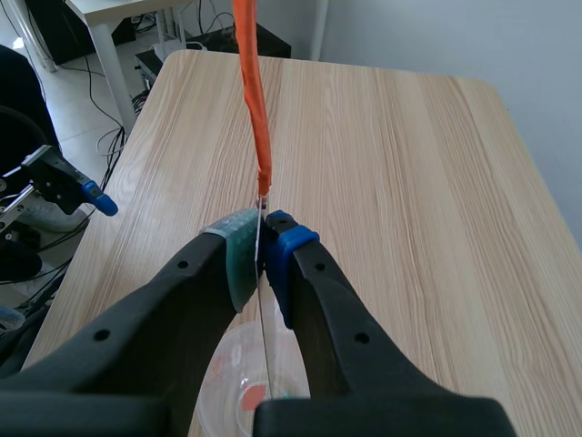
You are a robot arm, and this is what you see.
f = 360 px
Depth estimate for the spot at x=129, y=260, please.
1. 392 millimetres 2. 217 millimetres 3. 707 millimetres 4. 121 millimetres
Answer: 1
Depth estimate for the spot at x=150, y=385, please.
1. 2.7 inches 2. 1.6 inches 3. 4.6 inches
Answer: 1
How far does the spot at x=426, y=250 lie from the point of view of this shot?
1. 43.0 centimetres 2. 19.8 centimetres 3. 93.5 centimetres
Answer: 1
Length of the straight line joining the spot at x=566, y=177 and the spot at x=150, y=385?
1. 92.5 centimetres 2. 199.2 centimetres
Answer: 1
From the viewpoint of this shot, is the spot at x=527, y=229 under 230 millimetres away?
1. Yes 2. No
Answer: 2
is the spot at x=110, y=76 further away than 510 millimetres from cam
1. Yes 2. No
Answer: 1
